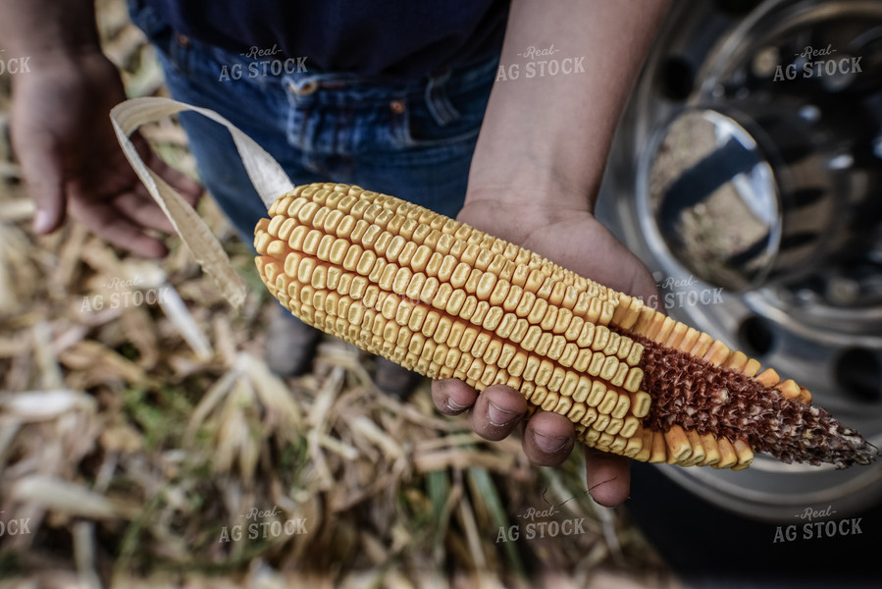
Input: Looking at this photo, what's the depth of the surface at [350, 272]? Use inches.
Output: 18.1in.
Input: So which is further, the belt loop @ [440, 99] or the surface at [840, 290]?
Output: The surface at [840, 290].
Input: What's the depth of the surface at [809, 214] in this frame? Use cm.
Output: 79.9cm.
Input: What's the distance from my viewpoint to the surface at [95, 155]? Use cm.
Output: 68.6cm.
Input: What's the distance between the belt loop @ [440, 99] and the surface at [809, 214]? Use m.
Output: 0.527m.
